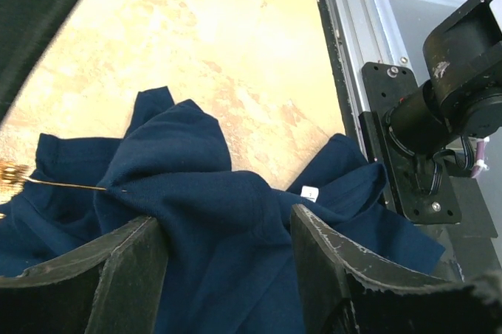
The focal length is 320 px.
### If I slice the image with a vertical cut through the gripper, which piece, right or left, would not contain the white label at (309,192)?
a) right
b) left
b

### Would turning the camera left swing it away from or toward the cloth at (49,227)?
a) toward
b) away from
a

